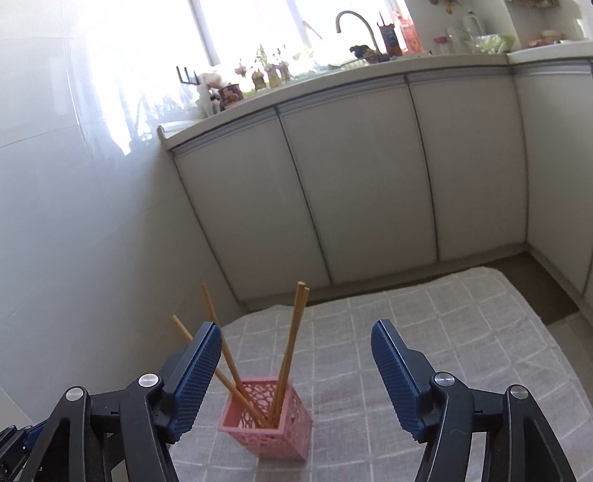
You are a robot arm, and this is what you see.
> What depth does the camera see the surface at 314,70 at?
41.8in.
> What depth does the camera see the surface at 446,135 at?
25.3in.
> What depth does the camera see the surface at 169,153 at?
29.5in.
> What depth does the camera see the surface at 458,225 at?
30.0in.
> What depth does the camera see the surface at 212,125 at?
27.6in.
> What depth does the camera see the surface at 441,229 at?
30.7in.
